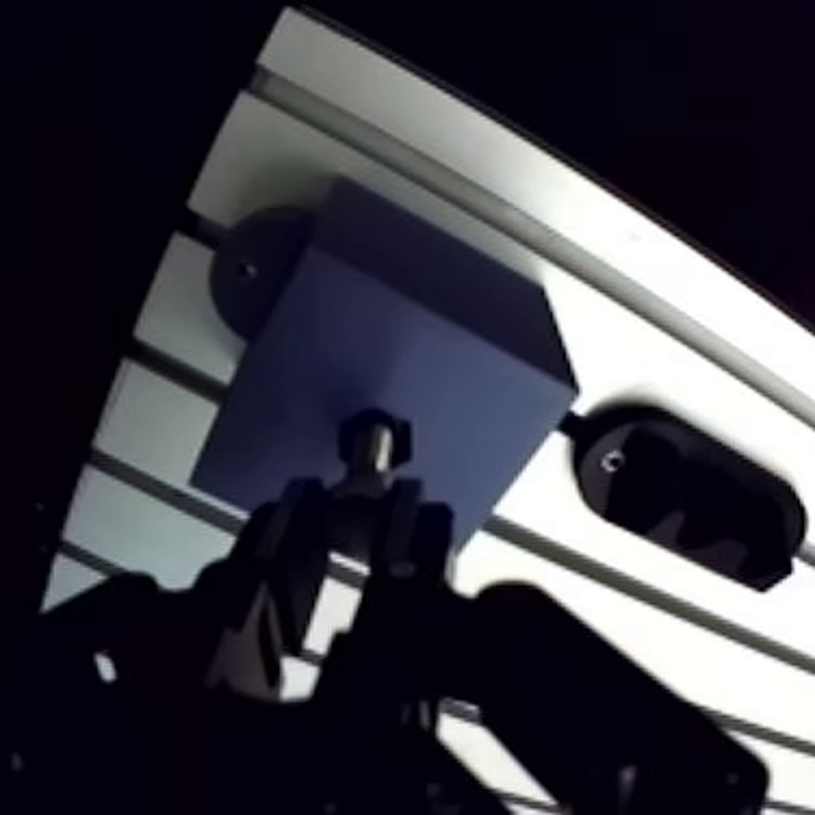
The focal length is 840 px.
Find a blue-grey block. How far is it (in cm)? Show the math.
Position in the image: (410, 332)
Opposite edges: (263, 329), (521, 466)
Apparent size = sqrt((521 - 263)^2 + (466 - 329)^2) = 292 px
True size ≈ 7.3 cm
Distance = focal length * true size / apparent size = 840 * 7.3 / 292 = 21.0 cm
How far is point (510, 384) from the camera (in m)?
0.201
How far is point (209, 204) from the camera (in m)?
0.239
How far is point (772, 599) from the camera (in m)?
0.344
